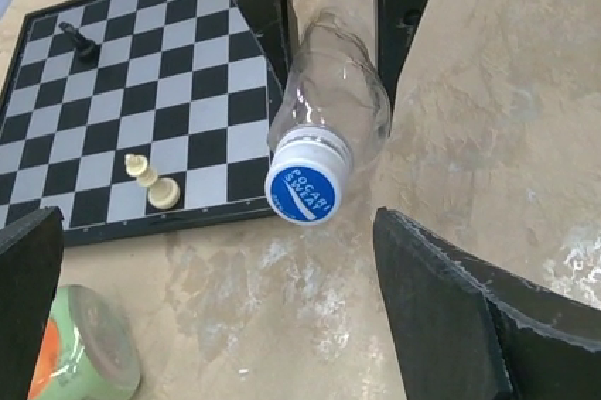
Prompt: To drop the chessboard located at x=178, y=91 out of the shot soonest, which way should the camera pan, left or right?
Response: right

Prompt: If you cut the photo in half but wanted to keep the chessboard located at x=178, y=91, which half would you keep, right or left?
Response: left

